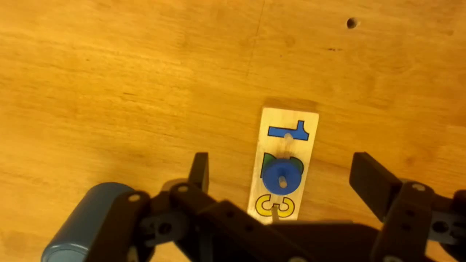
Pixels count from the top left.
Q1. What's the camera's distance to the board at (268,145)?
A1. roughly 26.5 cm

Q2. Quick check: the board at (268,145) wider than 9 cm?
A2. nope

